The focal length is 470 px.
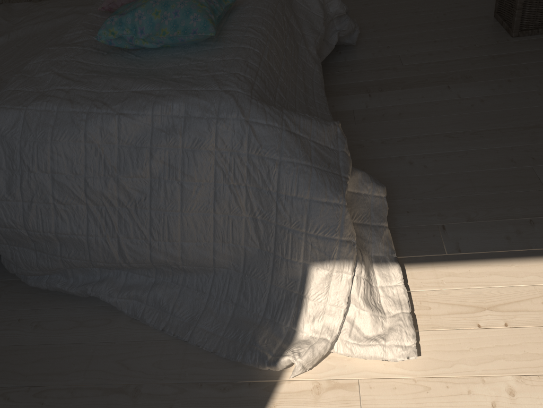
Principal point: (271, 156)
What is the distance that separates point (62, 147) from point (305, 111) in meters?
0.66

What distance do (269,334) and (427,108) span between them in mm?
1128

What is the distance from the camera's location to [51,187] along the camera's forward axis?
3.82 feet

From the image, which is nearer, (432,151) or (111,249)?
(111,249)

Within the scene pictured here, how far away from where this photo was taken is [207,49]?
136 cm

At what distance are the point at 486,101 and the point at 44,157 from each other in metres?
1.55

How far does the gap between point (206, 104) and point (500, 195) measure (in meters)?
0.92

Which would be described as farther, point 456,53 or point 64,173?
point 456,53

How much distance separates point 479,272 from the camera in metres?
1.21

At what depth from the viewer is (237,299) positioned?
1205mm

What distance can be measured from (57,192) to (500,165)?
52.1 inches

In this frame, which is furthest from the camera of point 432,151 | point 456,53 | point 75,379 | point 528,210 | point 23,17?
point 456,53

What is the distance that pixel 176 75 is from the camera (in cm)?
125

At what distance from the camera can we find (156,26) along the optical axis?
1.36 m

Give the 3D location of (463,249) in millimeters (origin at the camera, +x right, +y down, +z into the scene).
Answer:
(521, 251, 1271)

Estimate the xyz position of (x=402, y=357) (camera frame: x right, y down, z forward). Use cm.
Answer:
(29, 44, 102)

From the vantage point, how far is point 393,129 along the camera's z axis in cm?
176

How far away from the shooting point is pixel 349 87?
2061 mm

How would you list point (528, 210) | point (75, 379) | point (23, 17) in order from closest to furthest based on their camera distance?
point (75, 379), point (528, 210), point (23, 17)

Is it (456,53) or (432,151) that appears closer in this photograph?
(432,151)

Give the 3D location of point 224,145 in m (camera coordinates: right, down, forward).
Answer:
(-0.11, -0.03, 1.12)

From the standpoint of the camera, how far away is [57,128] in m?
1.14

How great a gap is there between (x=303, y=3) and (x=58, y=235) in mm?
1339
